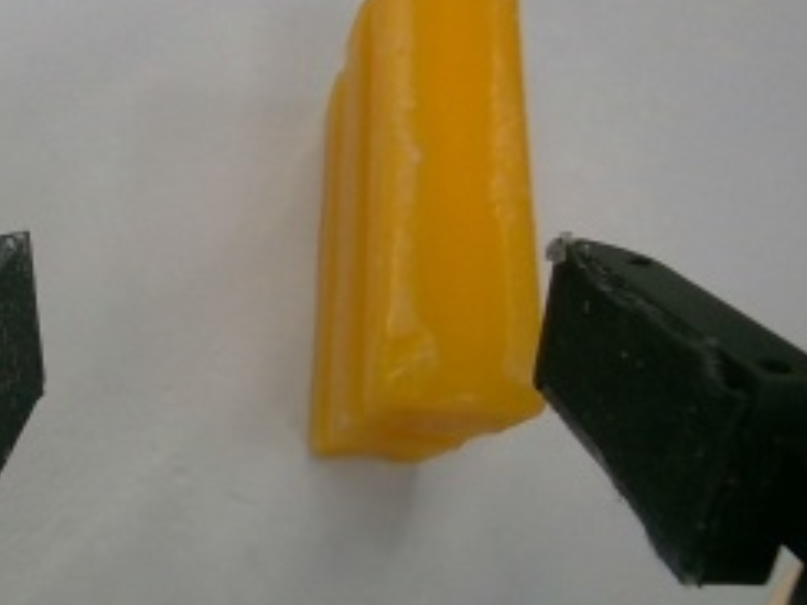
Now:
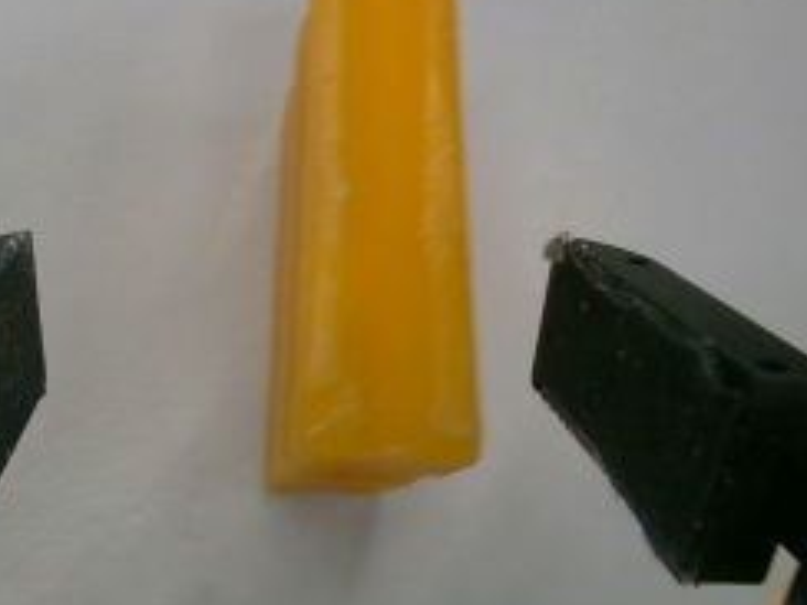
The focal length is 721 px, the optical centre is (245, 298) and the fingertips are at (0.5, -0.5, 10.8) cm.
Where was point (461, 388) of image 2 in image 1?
[529, 341]
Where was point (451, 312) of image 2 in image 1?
[519, 271]
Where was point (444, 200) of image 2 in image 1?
[511, 168]
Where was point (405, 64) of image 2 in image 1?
[472, 42]
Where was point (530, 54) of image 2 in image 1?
[564, 54]
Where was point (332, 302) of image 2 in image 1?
[409, 257]
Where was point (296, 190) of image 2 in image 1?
[357, 162]
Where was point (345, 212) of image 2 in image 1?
[419, 175]
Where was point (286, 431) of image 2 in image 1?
[354, 383]
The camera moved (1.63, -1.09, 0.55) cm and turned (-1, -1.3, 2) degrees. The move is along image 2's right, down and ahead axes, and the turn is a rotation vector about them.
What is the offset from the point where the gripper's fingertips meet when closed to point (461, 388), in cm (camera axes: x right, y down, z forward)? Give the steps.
In image 1: (529, 341)
Lens distortion: small
Corrected for the turn = (529, 341) rotated by (1, 1.3, -2) degrees = (549, 318)
Disparity in x = 549 - 461 = 88 px
Pixels from centre = 549 - 245 = 304 px
Depth = (focal length * move right - pixels from centre * move ahead) / disparity = (721 * 1.63 - 304 * 0.55) / 88 = (1175.23 - 167.2) / 88 = 1008.03 / 88 = 11.5 cm
Right of the camera = (x - centre x) * depth / focal length = (461 - 245) * 11.5 / 721 = 3.4 cm
Down from the camera = (y - centre y) * depth / focal length = (388 - 298) * 11.5 / 721 = 1.4 cm
Offset = (right, down, depth) - fingertips = (3.4, 1.4, 11.5) - (0.5, -0.5, 10.8) = (2.9, 1.9, 0.7) cm
Between the fingers? no
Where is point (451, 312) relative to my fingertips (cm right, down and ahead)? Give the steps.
In image 1: (519, 271)
Lens distortion: small
Corrected for the turn = (519, 271) rotated by (1, 1.3, -2) degrees = (537, 248)
Disparity in x = 537 - 451 = 86 px
Pixels from centre = 537 - 245 = 292 px
Depth = (focal length * move right - pixels from centre * move ahead) / disparity = (721 * 1.63 - 292 * 0.55) / 86 = (1175.23 - 160.6) / 86 = 1014.63 / 86 = 11.8 cm
Right of the camera = (x - centre x) * depth / focal length = (451 - 245) * 11.8 / 721 = 3.4 cm
Down from the camera = (y - centre y) * depth / focal length = (312 - 298) * 11.8 / 721 = 0.2 cm
Offset = (right, down, depth) - fingertips = (3.4, 0.2, 11.8) - (0.5, -0.5, 10.8) = (2.9, 0.7, 1.0) cm
Between the fingers? maybe
